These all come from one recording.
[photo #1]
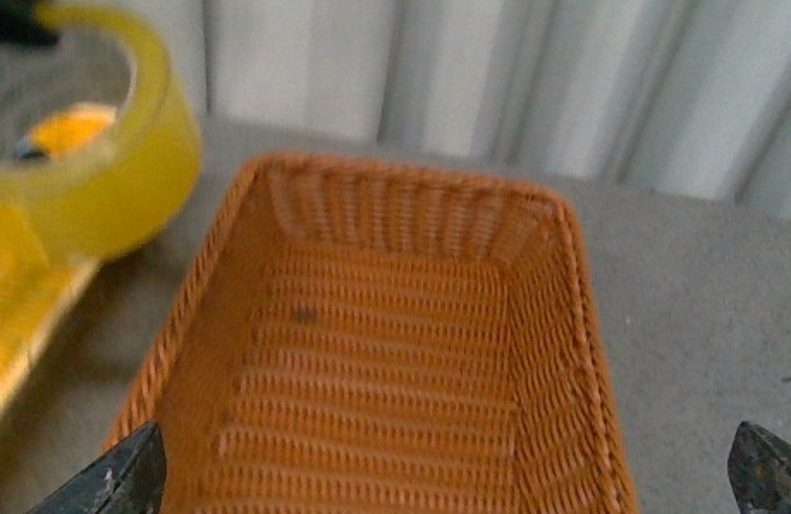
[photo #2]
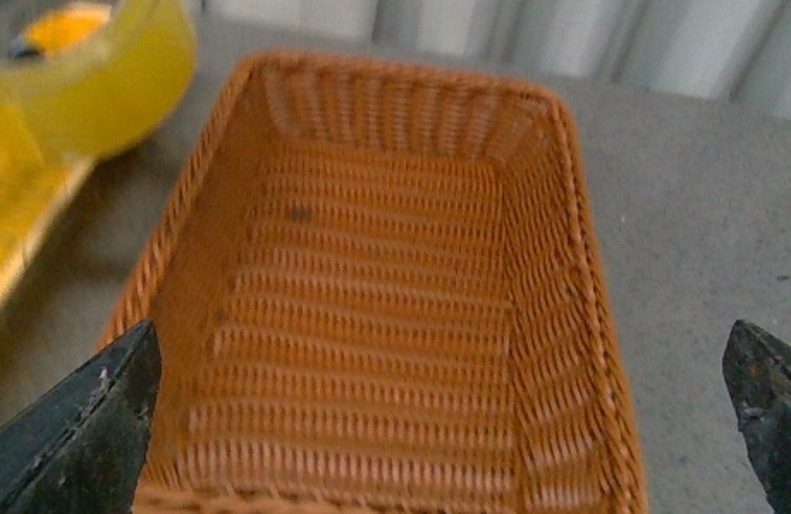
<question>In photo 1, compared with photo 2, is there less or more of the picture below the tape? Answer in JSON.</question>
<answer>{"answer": "less"}</answer>
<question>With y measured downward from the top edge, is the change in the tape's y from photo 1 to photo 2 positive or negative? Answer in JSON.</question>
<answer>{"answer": "negative"}</answer>
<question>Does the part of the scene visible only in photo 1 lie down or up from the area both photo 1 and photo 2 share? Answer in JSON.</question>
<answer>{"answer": "up"}</answer>
